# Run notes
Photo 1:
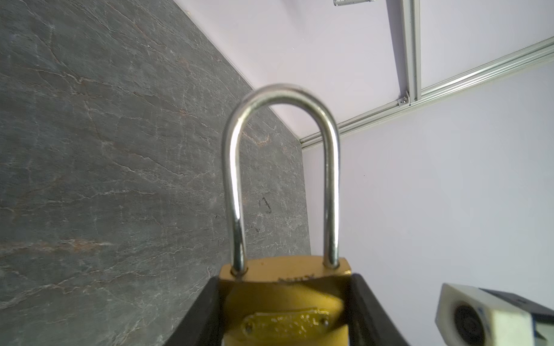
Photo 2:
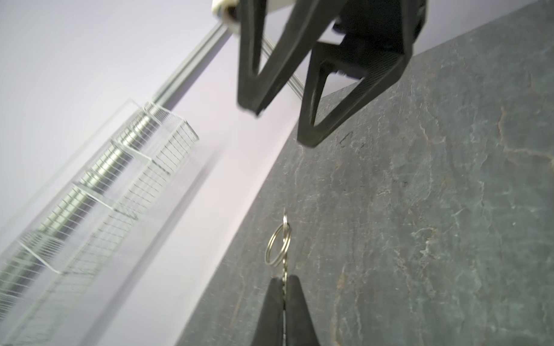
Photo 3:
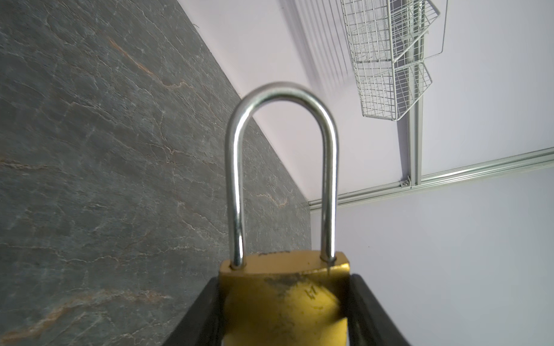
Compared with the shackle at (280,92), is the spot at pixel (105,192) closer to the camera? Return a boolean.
false
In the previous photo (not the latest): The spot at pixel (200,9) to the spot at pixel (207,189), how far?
It comes to 20.8in.
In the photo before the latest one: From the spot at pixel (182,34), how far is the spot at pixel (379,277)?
Straight line: 29.4in.
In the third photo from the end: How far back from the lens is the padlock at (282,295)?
Roughly 2.9in from the viewpoint.
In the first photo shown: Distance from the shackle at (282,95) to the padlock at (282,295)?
The distance is about 2.7in.
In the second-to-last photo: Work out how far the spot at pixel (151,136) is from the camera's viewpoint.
Its depth is about 21.9in.
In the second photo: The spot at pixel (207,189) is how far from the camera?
It's about 25.4in away.
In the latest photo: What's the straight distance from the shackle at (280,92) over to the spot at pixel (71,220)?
Around 8.2in, point to point.
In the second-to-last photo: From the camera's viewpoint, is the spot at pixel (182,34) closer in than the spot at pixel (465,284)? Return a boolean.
false
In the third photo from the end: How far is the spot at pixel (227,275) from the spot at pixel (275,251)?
About 15.4in apart.
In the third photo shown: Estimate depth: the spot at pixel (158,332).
Close to 8.4in.
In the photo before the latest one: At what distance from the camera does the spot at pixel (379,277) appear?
Roughly 10.9in.
